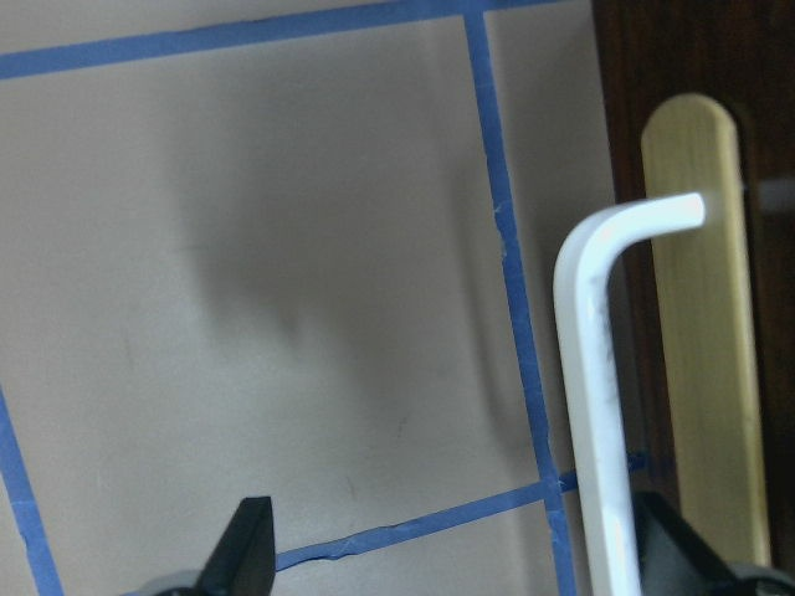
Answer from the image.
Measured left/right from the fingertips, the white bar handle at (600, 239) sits 4.9 centimeters right.
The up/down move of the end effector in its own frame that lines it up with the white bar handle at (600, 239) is 7.4 centimeters up.
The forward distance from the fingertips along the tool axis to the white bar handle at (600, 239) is 2.6 centimeters.
